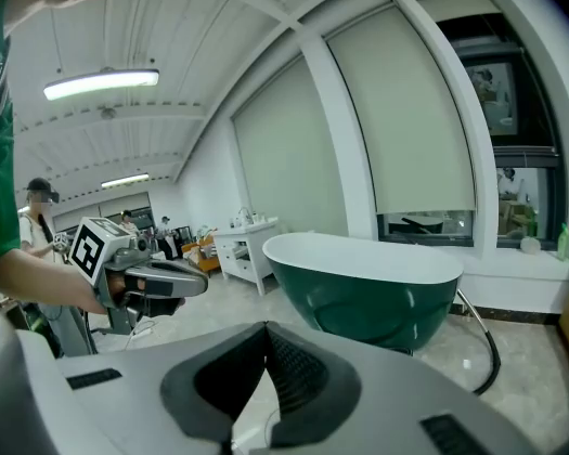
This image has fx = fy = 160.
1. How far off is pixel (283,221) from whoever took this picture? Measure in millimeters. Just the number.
2100
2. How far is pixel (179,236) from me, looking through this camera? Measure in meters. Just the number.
4.502
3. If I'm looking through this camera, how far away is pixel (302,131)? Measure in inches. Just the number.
63.8
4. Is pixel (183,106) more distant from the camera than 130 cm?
Yes
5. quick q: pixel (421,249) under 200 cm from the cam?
Yes
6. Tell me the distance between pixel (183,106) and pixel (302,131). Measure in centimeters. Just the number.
195.9
